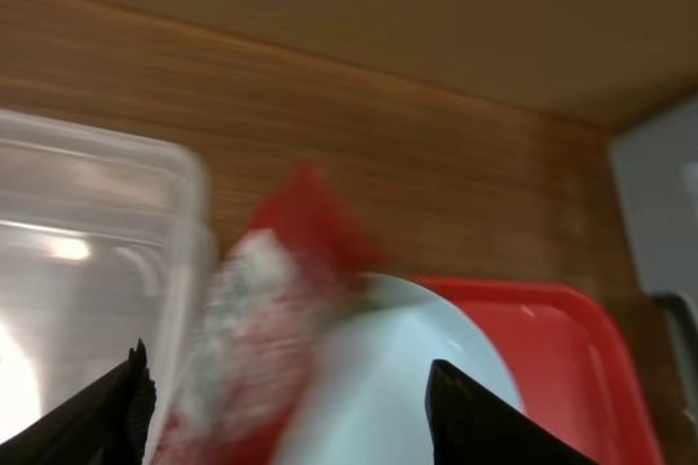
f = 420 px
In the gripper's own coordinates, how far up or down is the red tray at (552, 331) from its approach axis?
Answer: Down by 13.1 cm.
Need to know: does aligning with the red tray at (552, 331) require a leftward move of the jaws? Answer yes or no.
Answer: No.
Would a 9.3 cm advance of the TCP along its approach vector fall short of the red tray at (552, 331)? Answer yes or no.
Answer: Yes.
